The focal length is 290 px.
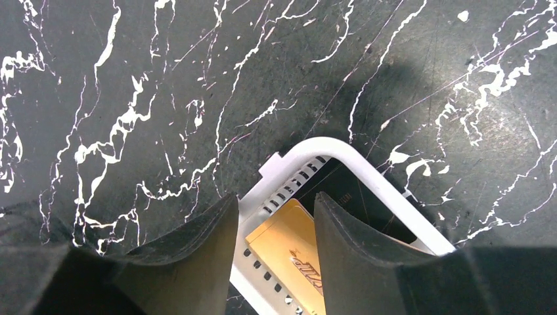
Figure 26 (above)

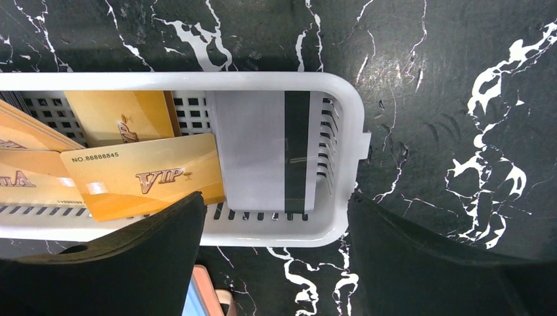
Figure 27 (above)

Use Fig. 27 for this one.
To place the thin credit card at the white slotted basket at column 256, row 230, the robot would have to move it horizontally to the right in the image.
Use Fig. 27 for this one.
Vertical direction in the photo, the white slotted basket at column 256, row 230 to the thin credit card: up.
